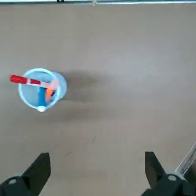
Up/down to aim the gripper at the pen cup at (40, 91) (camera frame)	up
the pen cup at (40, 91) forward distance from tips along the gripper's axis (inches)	9.2
